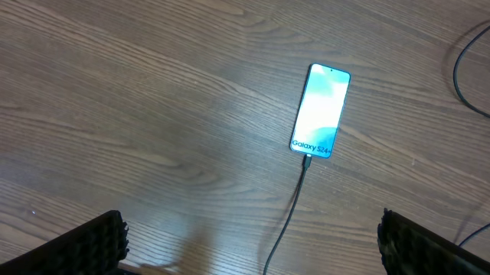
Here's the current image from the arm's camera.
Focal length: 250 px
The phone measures 0.074 m across.
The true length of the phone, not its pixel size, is 0.154 m.
